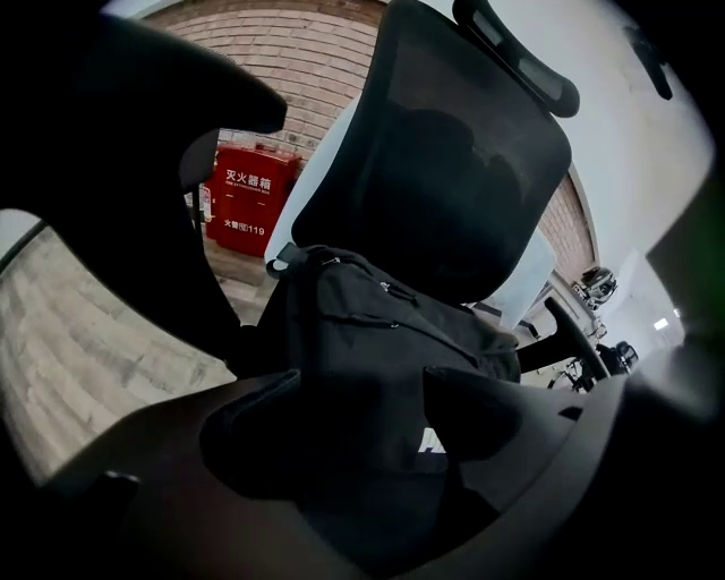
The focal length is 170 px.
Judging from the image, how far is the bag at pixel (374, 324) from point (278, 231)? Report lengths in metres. 0.278 metres.
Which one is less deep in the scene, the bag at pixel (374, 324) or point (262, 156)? The bag at pixel (374, 324).
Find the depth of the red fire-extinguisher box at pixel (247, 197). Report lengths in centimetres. 61.1 centimetres.
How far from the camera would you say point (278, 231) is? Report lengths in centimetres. 30.7 centimetres.
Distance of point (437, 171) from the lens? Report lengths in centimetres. 21.6 centimetres.
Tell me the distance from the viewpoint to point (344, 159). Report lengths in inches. 7.5 inches.
